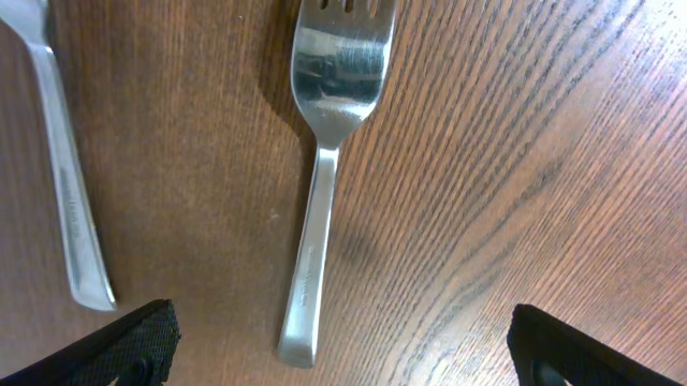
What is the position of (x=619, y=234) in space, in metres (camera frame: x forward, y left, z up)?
(0.131, -0.106, -0.016)

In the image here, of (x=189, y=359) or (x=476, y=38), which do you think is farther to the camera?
(x=189, y=359)

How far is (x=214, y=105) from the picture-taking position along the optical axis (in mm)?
120

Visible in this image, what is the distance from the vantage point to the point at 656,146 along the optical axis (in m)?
0.116

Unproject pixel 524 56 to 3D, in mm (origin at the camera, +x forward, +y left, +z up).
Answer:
(107, -57, 42)

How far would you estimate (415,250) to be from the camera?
0.141 meters

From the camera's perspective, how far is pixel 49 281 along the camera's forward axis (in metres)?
0.161

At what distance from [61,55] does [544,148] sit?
6.57 inches

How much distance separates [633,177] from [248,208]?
14.1cm

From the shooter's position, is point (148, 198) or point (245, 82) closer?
point (245, 82)

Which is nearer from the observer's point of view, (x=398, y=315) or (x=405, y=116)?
(x=405, y=116)

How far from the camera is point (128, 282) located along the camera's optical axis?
158mm

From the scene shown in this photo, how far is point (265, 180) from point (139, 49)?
0.196 ft

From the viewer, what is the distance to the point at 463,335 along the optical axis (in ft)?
0.521

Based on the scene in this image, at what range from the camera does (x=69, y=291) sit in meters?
0.163

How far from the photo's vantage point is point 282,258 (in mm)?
147

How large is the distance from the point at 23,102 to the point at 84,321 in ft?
0.357
